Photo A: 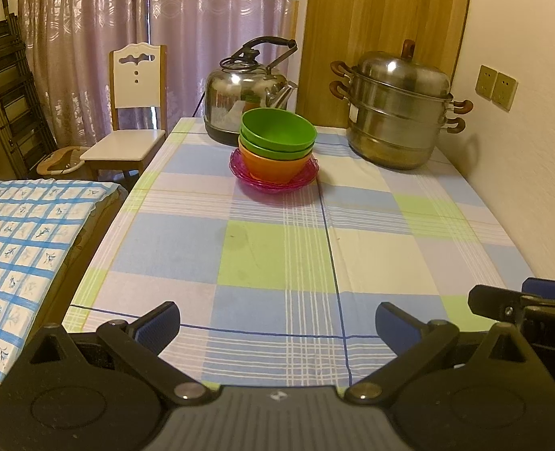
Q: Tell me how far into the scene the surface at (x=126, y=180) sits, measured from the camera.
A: approx. 63 inches
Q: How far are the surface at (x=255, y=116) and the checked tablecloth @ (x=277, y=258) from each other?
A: approx. 12 inches
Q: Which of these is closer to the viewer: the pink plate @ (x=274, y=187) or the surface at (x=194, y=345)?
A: the surface at (x=194, y=345)
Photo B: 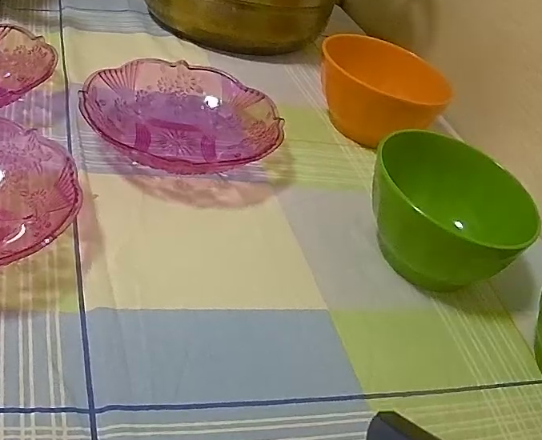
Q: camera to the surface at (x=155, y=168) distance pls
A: approx. 19 inches
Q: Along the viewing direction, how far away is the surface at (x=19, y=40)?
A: approx. 22 inches
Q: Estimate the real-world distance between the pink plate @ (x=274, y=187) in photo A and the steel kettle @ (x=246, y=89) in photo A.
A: approx. 11 inches
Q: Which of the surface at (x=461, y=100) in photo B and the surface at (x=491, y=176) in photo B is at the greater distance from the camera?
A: the surface at (x=461, y=100) in photo B
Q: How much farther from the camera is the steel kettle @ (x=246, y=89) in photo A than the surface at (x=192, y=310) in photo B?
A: 11 inches
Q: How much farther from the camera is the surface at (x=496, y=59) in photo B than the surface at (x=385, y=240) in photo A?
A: 6 inches
